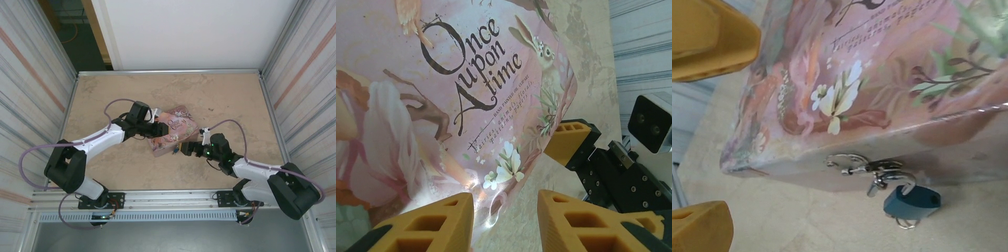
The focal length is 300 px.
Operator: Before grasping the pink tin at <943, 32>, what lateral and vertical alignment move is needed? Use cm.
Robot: 1.8cm right, 5.3cm up
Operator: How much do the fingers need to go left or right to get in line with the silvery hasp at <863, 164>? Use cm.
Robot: 0.9cm left
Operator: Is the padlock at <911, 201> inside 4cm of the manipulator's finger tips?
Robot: no
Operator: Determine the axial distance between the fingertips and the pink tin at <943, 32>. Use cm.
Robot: roughly 2.8cm
